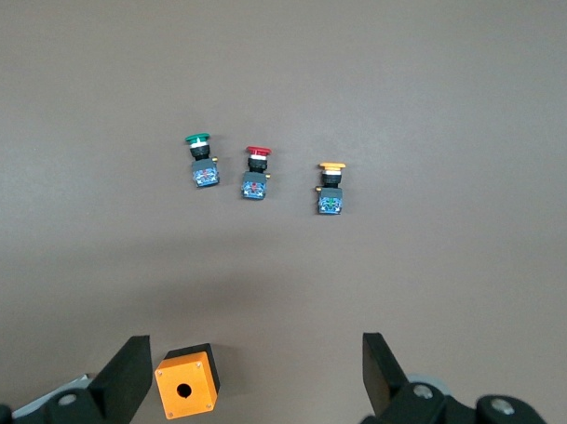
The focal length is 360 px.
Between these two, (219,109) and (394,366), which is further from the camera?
(219,109)

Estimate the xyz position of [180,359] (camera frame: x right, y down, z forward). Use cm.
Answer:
(-15.8, 22.6, 54.8)

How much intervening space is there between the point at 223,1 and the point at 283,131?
8.56 inches

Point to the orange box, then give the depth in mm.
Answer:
[187, 384], 526 mm

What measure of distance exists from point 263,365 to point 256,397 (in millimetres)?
57

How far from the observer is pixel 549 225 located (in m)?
0.571

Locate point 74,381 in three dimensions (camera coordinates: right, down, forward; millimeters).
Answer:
(-343, 280, 586)

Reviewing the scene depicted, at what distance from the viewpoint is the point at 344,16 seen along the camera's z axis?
546mm

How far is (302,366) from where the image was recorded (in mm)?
591

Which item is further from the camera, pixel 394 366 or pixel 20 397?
pixel 20 397

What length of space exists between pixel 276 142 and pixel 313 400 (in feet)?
1.400

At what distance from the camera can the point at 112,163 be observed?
1.850 ft

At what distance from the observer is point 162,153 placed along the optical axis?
1.847ft

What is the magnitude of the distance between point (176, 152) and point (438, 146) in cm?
41.0

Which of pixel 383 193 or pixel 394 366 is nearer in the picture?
pixel 394 366

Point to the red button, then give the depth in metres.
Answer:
[257,171], 0.550 metres

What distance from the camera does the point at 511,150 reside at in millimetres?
562

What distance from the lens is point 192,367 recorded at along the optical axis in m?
0.525

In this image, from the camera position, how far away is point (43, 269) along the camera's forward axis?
0.577 m
